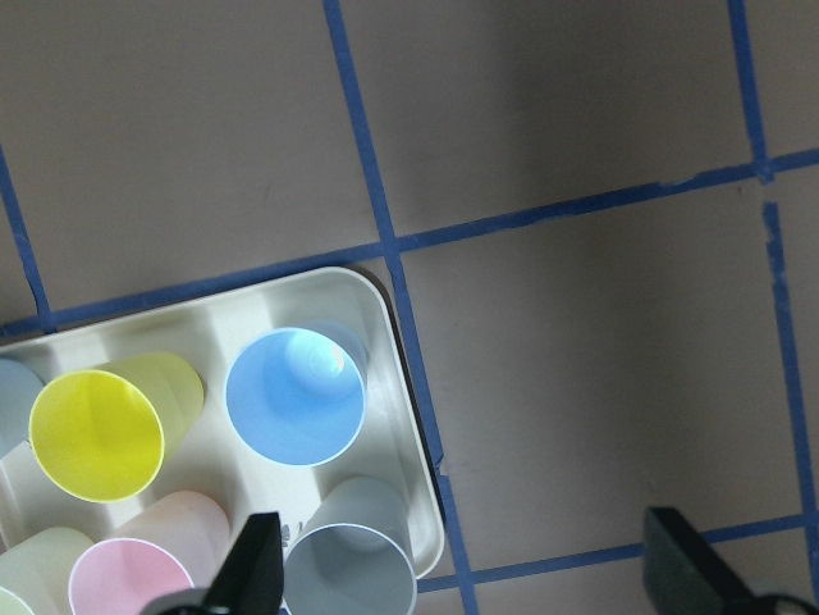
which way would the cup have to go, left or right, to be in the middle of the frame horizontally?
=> right
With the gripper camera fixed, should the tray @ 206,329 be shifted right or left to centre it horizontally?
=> right
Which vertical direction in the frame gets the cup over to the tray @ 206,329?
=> up
